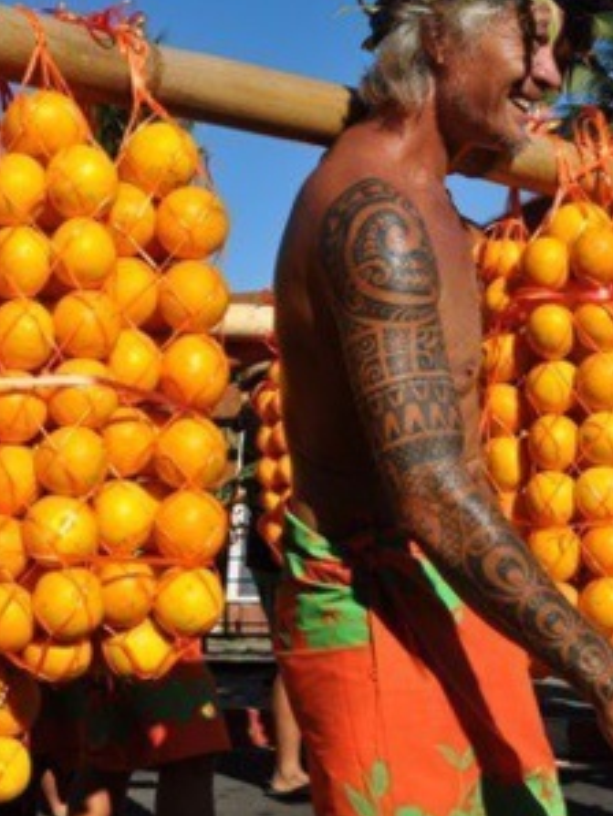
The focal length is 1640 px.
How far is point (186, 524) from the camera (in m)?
2.957
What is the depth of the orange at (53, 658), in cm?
288.3
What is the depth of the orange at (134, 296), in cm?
299.0
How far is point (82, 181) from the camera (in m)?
2.936
